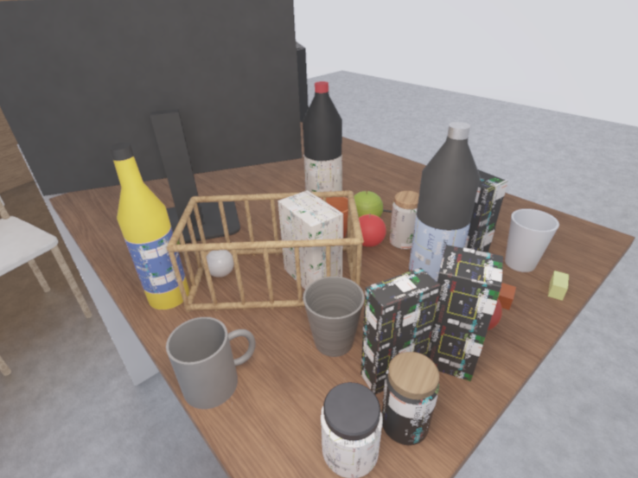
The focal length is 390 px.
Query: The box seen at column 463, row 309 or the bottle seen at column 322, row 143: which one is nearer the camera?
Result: The box
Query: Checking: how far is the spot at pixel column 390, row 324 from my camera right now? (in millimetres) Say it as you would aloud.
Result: Four hundred eighty-three millimetres
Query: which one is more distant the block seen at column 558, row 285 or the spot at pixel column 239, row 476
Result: The block seen at column 558, row 285
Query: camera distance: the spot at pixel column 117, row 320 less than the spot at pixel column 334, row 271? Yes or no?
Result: No
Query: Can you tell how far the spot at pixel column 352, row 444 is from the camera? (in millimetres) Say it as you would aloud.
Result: Four hundred twenty-three millimetres
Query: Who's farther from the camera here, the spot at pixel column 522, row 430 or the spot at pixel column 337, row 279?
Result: The spot at pixel column 522, row 430
